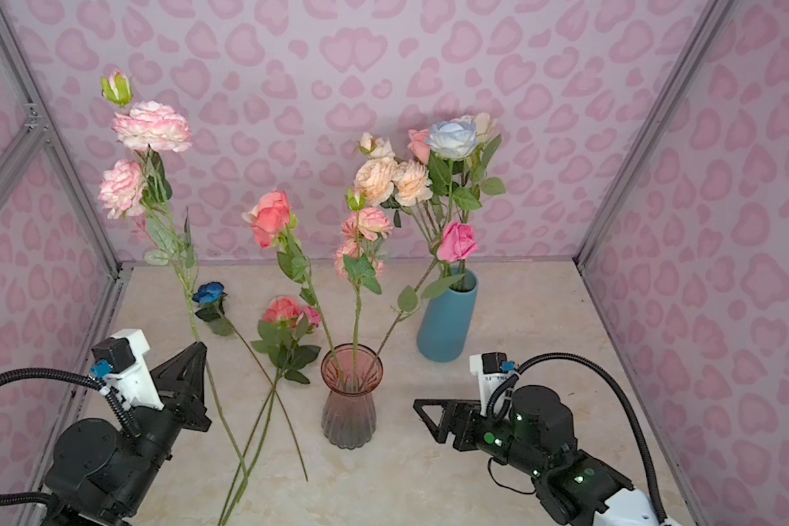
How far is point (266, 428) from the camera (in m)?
0.950
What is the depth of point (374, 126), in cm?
99.6
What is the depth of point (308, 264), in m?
0.728
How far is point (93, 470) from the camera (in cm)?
43.5
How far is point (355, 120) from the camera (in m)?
0.992
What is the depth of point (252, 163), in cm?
105.9
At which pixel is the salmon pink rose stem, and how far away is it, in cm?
(272, 218), 70.0 cm
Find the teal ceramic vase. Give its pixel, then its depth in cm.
(445, 324), 100.7 cm
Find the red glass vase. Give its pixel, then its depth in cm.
(352, 372), 82.8 cm
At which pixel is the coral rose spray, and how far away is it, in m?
(360, 262), 0.699 m
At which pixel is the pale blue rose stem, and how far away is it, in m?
(453, 140), 0.731 m
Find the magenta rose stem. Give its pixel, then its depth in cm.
(456, 242), 64.9 cm
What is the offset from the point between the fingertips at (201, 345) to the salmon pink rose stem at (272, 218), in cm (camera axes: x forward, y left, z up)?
6.9, -8.4, 17.4
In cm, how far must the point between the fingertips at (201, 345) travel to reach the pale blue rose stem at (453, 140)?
46.8
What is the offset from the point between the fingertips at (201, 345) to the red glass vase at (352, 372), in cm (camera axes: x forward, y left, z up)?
19.7, -20.6, -6.2
